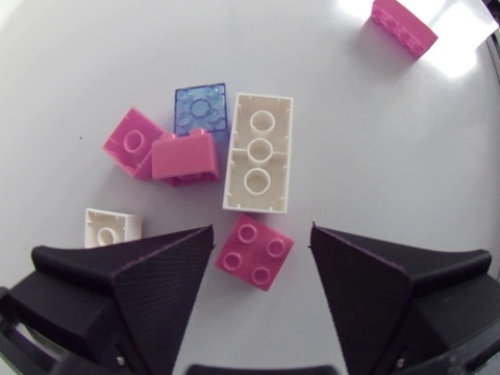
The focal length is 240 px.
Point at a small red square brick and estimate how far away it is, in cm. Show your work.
Location: (255, 250)
Opposite edges: (227, 238), (280, 266)
Size in pixels = sqrt((280 - 227)^2 + (266 - 238)^2) = 60 px
True size ≈ 3.0 cm
Distance from the camera = focal length * true size / size in pixels = 240 * 3.0 / 60 = 12.0 cm
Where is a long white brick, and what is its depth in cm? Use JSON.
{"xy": [258, 152], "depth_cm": 12.4}
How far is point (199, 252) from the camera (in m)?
0.106
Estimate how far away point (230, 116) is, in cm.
14.7
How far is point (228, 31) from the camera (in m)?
0.162
